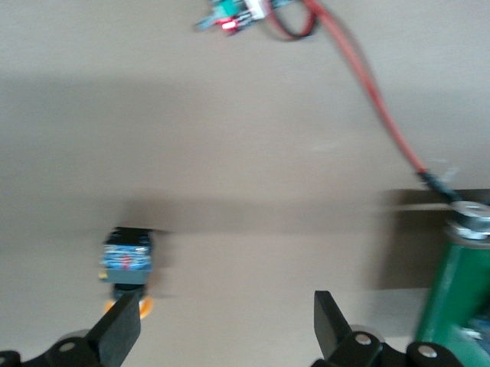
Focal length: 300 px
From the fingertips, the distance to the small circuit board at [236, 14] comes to 18.1 cm.
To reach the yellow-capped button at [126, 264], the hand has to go left.
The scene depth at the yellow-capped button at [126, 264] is 24.5 cm.
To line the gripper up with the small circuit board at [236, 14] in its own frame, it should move 0.3 cm right and 17.5 cm up.
